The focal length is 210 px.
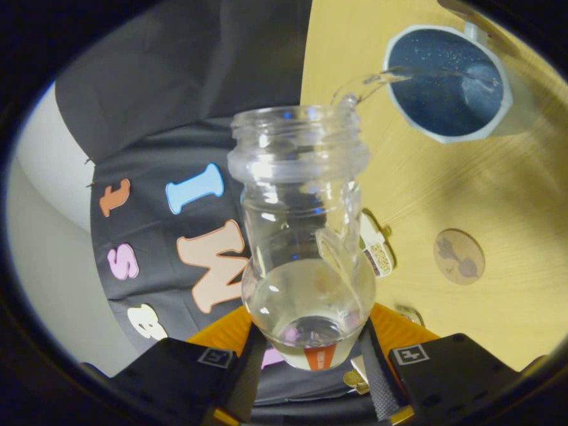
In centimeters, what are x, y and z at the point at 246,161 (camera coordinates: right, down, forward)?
(-1.2, -1.9, 6.4)

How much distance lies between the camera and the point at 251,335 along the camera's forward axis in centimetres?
9.0

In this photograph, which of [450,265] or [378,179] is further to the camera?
[378,179]

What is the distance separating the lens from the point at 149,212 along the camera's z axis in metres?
0.900

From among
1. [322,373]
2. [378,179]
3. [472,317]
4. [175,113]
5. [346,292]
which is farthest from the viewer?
[175,113]

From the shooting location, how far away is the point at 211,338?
83 mm

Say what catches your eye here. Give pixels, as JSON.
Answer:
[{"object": "thin clear stream", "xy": [370, 84]}, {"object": "worktop", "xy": [513, 192]}]

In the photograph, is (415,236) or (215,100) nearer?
(415,236)

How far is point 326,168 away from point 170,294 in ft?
3.173

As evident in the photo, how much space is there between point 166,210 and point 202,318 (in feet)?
1.888

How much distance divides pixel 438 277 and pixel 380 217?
0.167m

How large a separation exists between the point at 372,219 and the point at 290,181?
36.4cm

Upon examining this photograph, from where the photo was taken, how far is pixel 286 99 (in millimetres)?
914

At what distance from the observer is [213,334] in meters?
0.088

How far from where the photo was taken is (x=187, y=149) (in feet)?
3.164

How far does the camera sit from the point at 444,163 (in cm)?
17.6

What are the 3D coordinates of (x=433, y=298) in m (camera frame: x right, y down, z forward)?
(0.235, 0.159, 0.244)

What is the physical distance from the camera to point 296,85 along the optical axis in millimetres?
836
